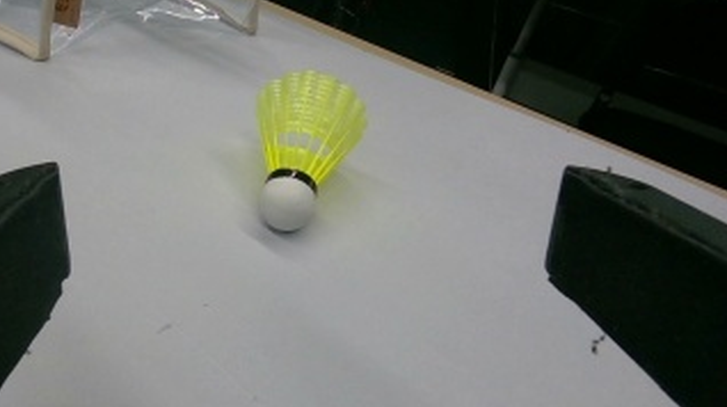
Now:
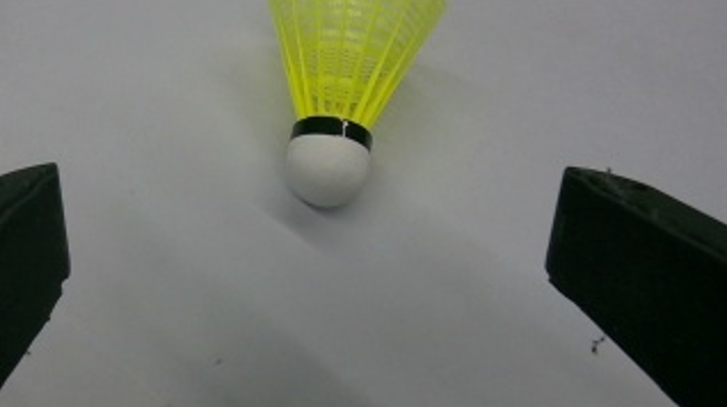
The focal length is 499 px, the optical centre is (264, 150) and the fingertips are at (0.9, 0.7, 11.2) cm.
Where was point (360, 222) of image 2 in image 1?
[311, 245]
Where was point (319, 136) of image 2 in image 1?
[284, 179]
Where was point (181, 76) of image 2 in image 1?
[191, 155]
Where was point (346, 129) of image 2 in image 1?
[301, 177]
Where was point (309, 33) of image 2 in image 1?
[281, 123]
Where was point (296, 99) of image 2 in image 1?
[269, 160]
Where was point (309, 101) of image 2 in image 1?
[278, 160]
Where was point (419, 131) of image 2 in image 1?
[351, 203]
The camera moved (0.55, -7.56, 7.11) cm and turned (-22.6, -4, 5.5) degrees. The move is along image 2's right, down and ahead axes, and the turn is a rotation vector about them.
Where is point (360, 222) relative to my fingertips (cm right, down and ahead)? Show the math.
Same point in image 1: (311, 245)
Lens distortion: small
Without the rotation = (311, 245) rotated by (22.6, 4, -5.5) degrees = (347, 39)
Disparity in y = 39 - 222 = -183 px
Pixels from centre = 39 - 150 = -111 px
Depth = (focal length * move down - pixels from centre * move ahead) / disparity = (499 * (-7.56) - (-111) * 7.11) / (-183) = (-3772.44 - (-789.21)) / (-183) = -2983.23 / (-183) = 16.3 cm
Right of the camera = (x - centre x) * depth / focal length = (360 - 264) * 16.3 / 499 = 3.1 cm
Down from the camera = (y - centre y) * depth / focal length = (222 - 150) * 16.3 / 499 = 2.4 cm
From the fingertips = (right, down, depth) - fingertips = (3.1, 2.4, 16.3) - (0.9, 0.7, 11.2) = (2.2, 1.7, 5.1) cm
Between the fingers? no
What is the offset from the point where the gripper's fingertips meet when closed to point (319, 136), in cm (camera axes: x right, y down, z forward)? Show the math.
Same point in image 1: (284, 179)
Lens distortion: small
Without the rotation = (284, 179) rotated by (22.6, 4, -5.5) degrees = (315, -29)
Disparity in y = -29 - 136 = -165 px
Pixels from centre = -29 - 150 = -179 px
Depth = (focal length * move down - pixels from centre * move ahead) / disparity = (499 * (-7.56) - (-179) * 7.11) / (-165) = (-3772.44 - (-1272.69)) / (-165) = -2499.75 / (-165) = 15.2 cm
Right of the camera = (x - centre x) * depth / focal length = (319 - 264) * 15.2 / 499 = 1.7 cm
Down from the camera = (y - centre y) * depth / focal length = (136 - 150) * 15.2 / 499 = -0.4 cm
From the fingertips = (right, down, depth) - fingertips = (1.7, -0.4, 15.2) - (0.9, 0.7, 11.2) = (0.8, -1.1, 4.0) cm
Between the fingers? no
